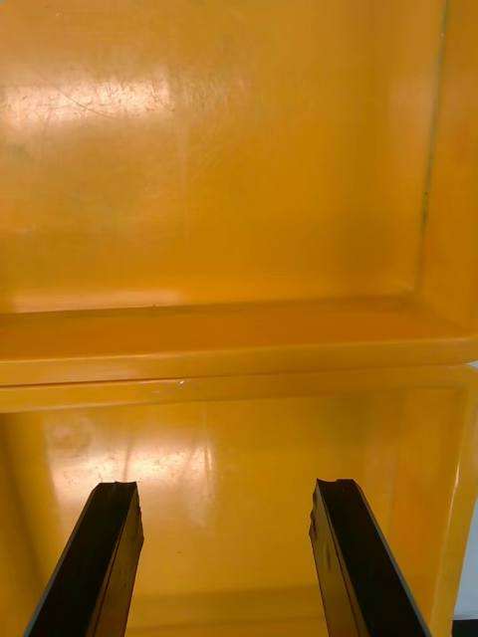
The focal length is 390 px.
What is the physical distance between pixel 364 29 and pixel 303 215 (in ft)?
0.348

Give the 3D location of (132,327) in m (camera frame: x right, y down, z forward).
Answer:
(-0.057, 0.011, 0.233)

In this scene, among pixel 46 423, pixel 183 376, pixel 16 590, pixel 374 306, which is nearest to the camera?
pixel 183 376

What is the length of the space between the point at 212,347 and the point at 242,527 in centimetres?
19.5

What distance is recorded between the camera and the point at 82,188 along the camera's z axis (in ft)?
0.774

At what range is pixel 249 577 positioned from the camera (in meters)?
0.335

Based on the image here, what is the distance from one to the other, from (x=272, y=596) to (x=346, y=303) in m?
0.275

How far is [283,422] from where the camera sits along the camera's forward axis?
289 mm

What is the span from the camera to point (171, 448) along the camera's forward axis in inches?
11.52

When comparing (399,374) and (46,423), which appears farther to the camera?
(46,423)

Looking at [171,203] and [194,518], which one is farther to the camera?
[194,518]

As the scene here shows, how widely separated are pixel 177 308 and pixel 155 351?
2.36 inches

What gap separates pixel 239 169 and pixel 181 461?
0.213 meters

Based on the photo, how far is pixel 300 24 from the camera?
0.214 metres

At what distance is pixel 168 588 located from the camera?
33.5 cm

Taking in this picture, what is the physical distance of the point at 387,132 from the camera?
0.232 meters

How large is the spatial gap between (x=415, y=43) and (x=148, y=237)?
0.624 ft

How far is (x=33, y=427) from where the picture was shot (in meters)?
0.283

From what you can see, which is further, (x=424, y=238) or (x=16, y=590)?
(x=16, y=590)

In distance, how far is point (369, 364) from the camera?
0.207 metres

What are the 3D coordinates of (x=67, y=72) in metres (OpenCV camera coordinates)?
(-0.091, -0.133, 0.217)

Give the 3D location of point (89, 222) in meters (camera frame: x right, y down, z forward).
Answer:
(-0.087, -0.054, 0.242)

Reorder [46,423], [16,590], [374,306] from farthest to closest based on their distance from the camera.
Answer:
[16,590] > [46,423] > [374,306]
